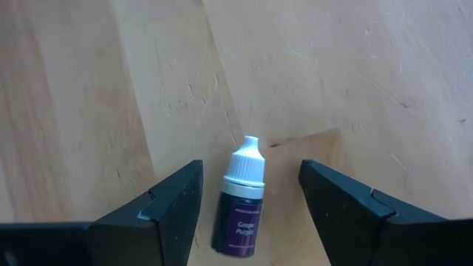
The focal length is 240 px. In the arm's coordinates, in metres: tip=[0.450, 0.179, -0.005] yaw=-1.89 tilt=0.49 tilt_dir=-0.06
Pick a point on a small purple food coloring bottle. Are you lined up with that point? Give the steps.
Small purple food coloring bottle: pixel (238, 210)
Where the gripper would land: (258, 173)
Offset right in the image ≈ -0.007 m
Offset up in the image ≈ -0.013 m
Image right, in the arm's axes = (cos(yaw), sin(yaw)) = (cos(-1.89), sin(-1.89)) = (-0.314, -0.949)
Image up, in the arm's axes = (-sin(yaw), cos(yaw)) = (0.949, -0.314)
Move = offset right × image right + offset up × image up = -0.007 × (-0.314, -0.949) + (-0.013) × (0.949, -0.314) = (-0.010, 0.011) m
Goal = tip + move = (0.450, 0.179) + (-0.010, 0.011) = (0.440, 0.190) m
Distance to move = √((-0.010)² + 0.011²) = 0.015 m
Lined up (within 0.02 m)? 0.015 < 0.02, so yes
